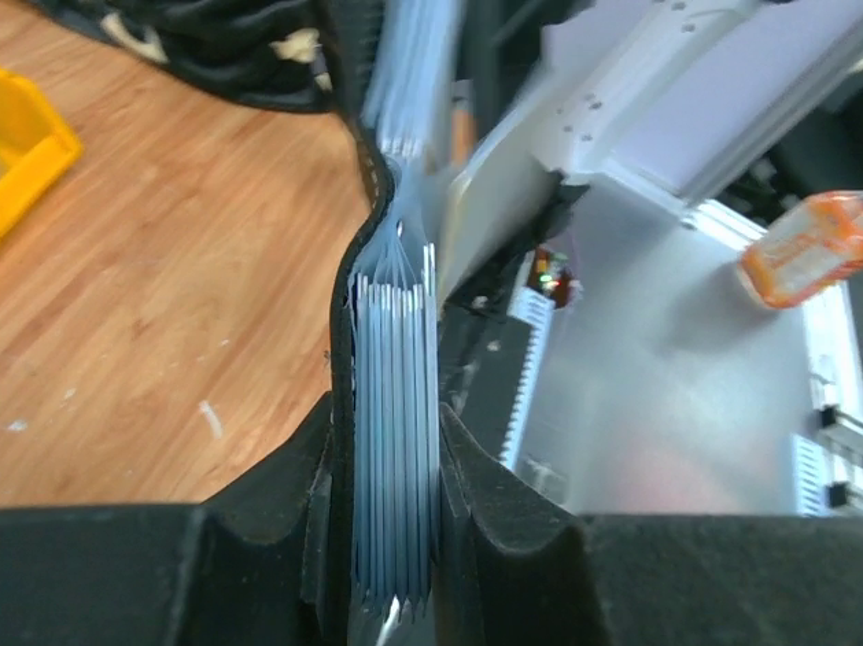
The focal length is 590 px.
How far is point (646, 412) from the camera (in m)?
0.642
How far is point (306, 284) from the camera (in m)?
0.575
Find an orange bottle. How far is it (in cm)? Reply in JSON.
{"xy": [823, 240], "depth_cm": 71.8}
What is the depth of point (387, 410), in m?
0.100
